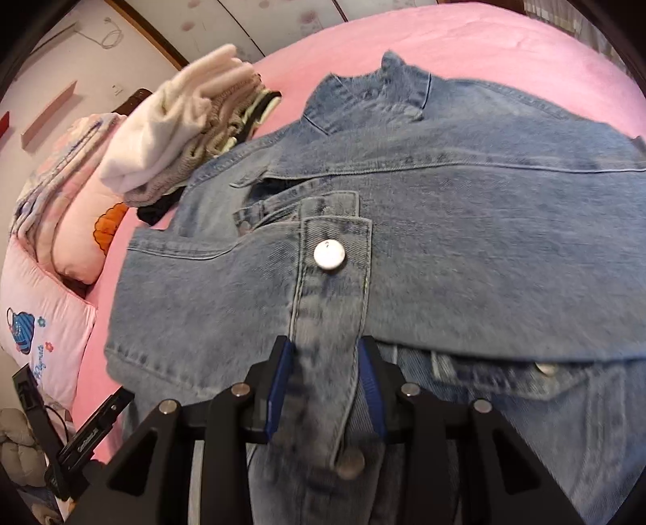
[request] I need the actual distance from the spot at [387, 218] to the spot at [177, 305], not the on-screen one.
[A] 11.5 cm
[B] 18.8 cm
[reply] [B]
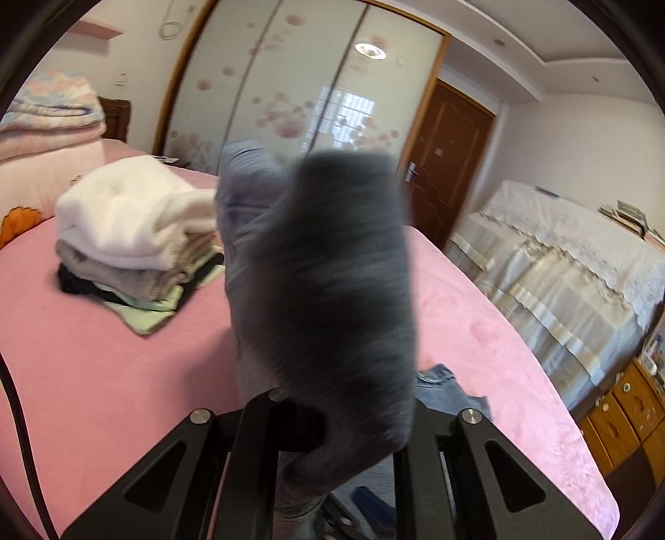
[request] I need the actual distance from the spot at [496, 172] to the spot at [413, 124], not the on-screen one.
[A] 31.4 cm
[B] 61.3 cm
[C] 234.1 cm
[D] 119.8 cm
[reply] [D]
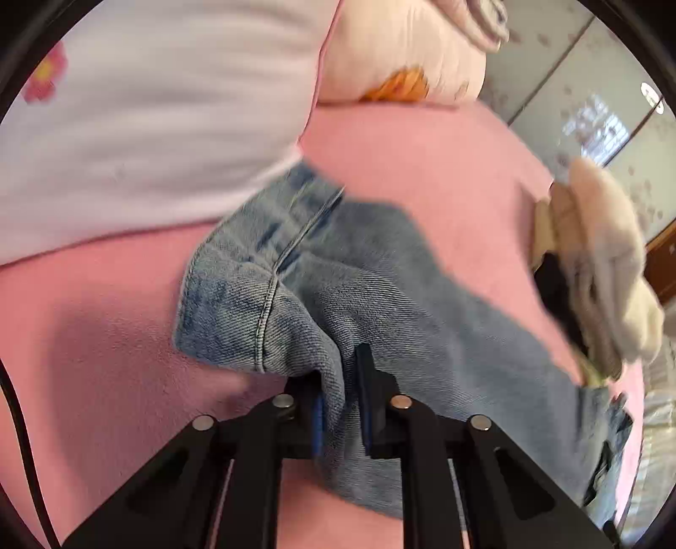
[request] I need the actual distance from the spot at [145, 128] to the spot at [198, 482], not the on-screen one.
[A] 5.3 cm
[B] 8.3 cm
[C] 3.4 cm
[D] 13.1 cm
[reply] [D]
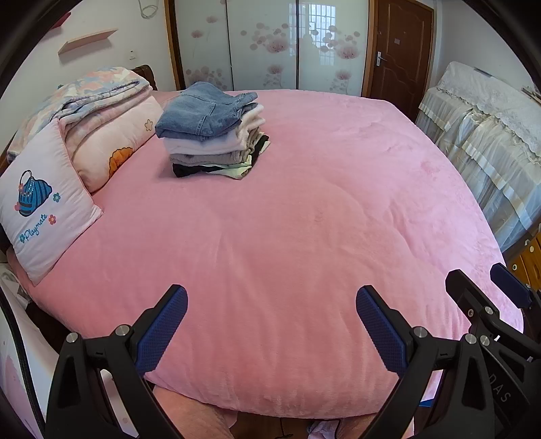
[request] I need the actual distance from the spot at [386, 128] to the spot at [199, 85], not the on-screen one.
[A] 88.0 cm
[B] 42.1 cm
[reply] [A]
